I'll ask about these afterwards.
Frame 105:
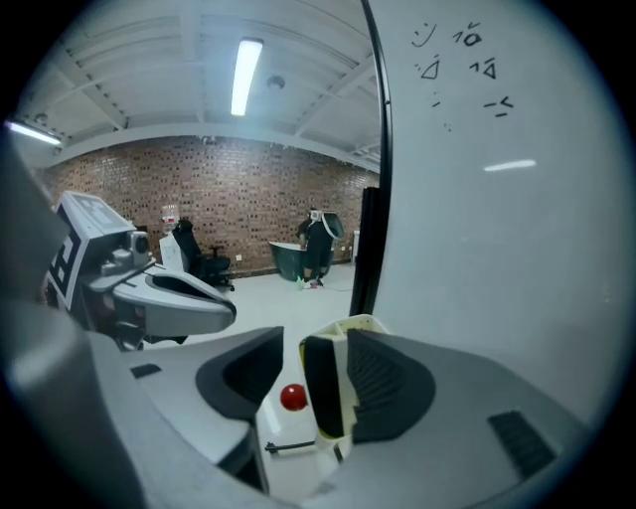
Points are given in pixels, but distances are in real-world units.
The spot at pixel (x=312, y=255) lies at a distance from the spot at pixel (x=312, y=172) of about 6 ft.
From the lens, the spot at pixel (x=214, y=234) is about 7 ft away.
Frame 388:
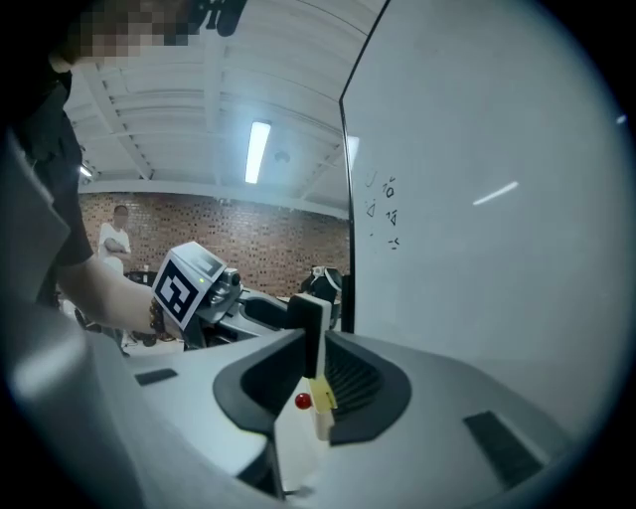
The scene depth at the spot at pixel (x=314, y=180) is 9 ft.
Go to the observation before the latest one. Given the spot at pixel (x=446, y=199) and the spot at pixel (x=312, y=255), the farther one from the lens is the spot at pixel (x=312, y=255).
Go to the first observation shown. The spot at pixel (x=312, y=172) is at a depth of 9 ft.
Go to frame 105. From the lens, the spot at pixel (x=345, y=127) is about 8 ft away.
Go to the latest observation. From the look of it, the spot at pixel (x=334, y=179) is 9 ft from the camera.
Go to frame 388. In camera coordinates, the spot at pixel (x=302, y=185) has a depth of 10 ft.
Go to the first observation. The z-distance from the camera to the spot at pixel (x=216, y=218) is 7 ft.
